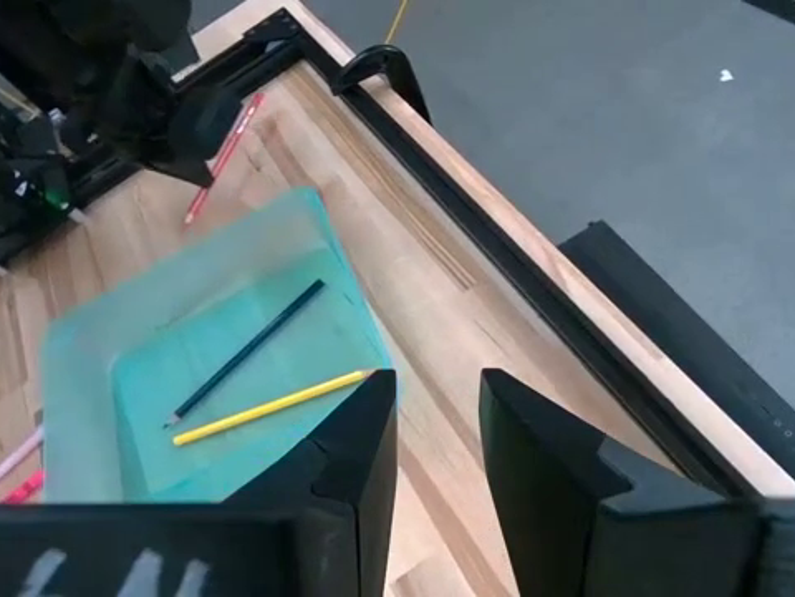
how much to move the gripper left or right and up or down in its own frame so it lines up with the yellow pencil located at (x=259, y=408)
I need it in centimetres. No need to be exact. 12 left, then 17 down
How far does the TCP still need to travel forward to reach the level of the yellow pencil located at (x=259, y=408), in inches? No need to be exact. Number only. 11
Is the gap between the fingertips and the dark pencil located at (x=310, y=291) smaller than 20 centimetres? Nope.
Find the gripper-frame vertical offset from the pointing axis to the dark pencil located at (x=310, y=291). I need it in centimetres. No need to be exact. 10 down
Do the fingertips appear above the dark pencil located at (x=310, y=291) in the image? Nope.
